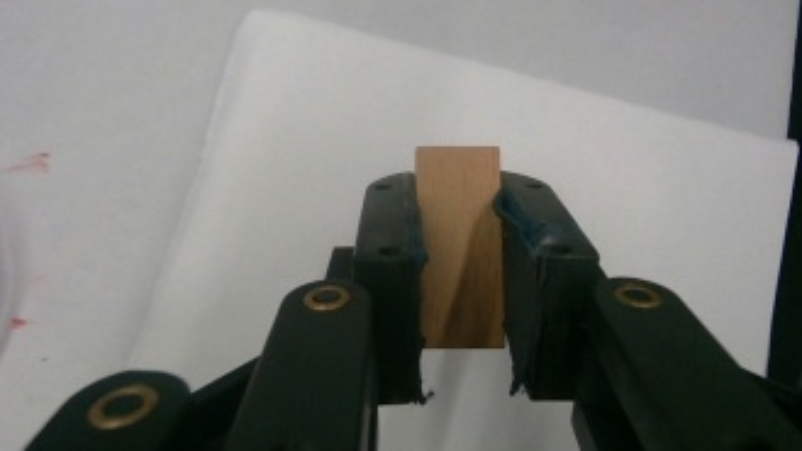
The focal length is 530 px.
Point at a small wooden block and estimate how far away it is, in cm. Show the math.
Location: (461, 245)
Edge pixels: (457, 146), (462, 346)
Span in pixels = √((462 - 457)² + (346 - 146)²) = 200 px
Actual span ≈ 3.9 cm
Distance from the camera = focal length × actual span / span in pixels = 530 × 3.9 / 200 = 10.3 cm
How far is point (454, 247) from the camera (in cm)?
10.3
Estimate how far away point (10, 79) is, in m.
0.15
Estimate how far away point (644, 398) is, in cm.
6.1
